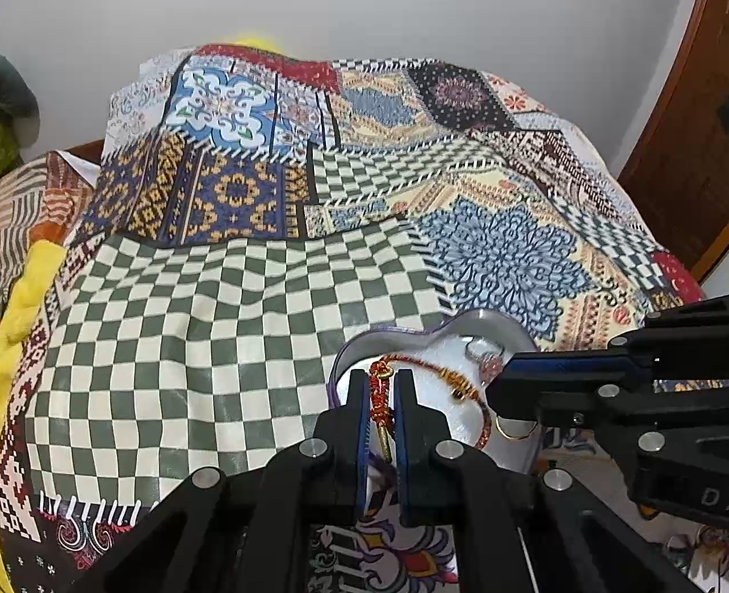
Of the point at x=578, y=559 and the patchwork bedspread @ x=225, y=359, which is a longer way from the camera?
patchwork bedspread @ x=225, y=359
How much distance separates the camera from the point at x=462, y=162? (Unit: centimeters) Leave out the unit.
31.7
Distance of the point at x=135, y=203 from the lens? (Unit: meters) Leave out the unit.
0.230
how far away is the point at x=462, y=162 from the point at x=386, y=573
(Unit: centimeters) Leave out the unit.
33.4
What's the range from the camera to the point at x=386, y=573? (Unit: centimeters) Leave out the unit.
11.6
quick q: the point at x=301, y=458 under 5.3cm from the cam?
no
